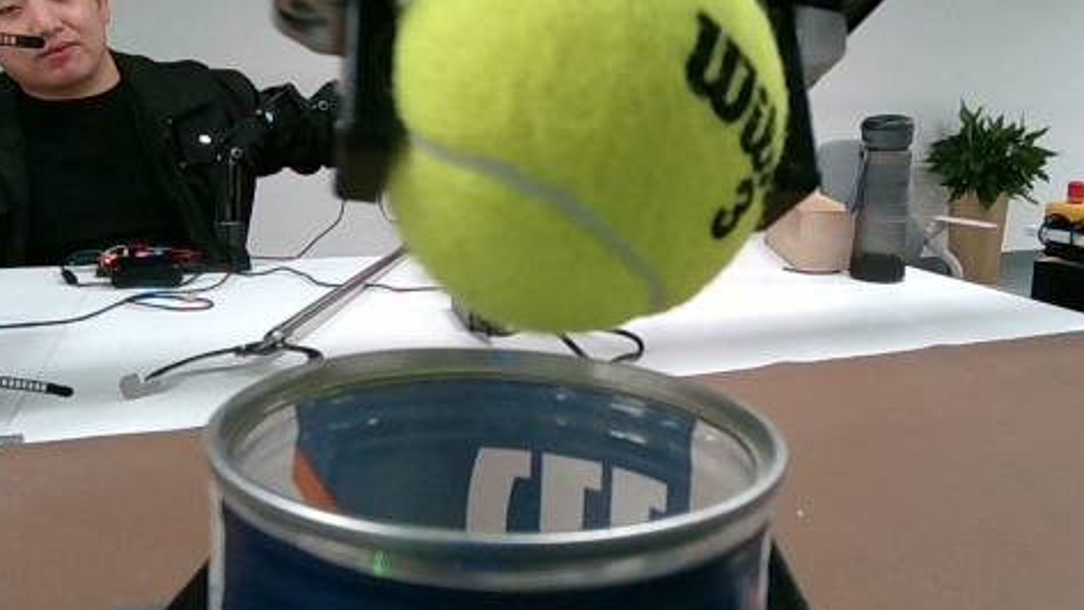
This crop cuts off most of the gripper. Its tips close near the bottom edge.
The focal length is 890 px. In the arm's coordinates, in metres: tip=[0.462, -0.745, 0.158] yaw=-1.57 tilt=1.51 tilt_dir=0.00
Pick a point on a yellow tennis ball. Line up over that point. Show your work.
Yellow tennis ball: at (580, 111)
Where the gripper would land: (508, 584)
Gap right in the picture ≈ 0.009 m
Gap up in the picture ≈ -0.020 m (measured parallel to the ground, though from here the point appears above the landing spot)
Picture right, in the arm's axes = (cos(yaw), sin(yaw)) = (cos(-1.57), sin(-1.57)) = (0.001, -1.000)
Picture up, in the arm's axes = (-sin(yaw), cos(yaw)) = (1.000, 0.001)
Move = gap right × picture right + gap up × picture up = 0.009 × (0.001, -1.000) + (-0.020) × (1.000, 0.001) = (-0.020, -0.009) m
Target = tip + move = (0.462, -0.745) + (-0.020, -0.009) = (0.442, -0.754) m
Length of the move = √((-0.020)² + (-0.009)²) = 0.022 m
Lined up before moving (within 0.02 m)? 0.022 ≥ 0.02, so no
